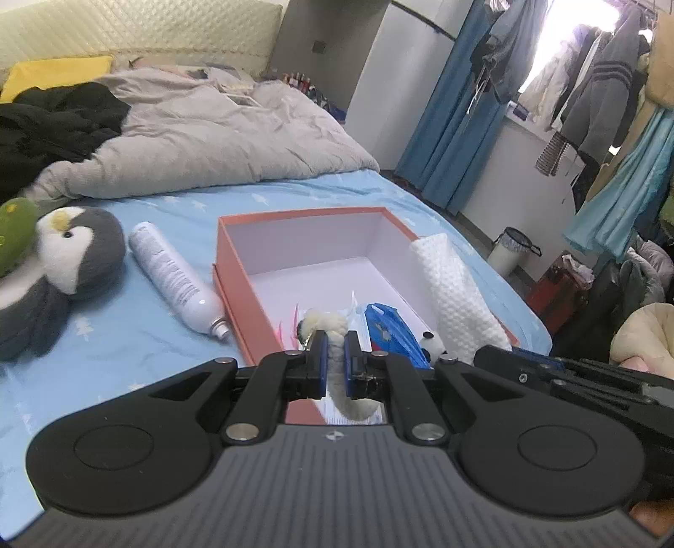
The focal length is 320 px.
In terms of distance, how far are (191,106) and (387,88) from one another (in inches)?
58.07

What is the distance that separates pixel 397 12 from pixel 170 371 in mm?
2029

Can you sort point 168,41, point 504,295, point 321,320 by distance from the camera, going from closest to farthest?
point 321,320 < point 504,295 < point 168,41

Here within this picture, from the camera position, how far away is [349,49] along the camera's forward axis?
1671 millimetres

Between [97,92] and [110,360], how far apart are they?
0.78 m

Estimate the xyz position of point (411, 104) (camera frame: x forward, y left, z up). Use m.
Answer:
(2.067, -0.560, 1.172)

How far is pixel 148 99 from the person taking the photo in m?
0.77

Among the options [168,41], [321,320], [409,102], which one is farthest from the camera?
[409,102]

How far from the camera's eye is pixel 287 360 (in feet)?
0.33

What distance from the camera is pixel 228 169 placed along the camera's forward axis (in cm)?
63.2

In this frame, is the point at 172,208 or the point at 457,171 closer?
the point at 172,208

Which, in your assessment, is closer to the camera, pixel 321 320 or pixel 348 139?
pixel 321 320

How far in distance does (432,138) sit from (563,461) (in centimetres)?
252.0

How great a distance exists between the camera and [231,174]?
63.9cm

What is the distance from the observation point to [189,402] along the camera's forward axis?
66mm

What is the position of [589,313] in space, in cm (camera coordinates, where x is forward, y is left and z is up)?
(113.9, -122.5, -24.1)

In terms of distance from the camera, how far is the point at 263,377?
0.09m

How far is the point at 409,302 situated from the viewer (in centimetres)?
55.3

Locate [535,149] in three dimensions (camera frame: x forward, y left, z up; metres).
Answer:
(1.753, -1.375, 0.786)

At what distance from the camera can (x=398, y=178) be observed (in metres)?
2.53

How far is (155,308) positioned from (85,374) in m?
0.14

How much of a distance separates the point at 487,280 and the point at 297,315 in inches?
20.02

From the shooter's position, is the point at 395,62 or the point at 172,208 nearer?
the point at 172,208
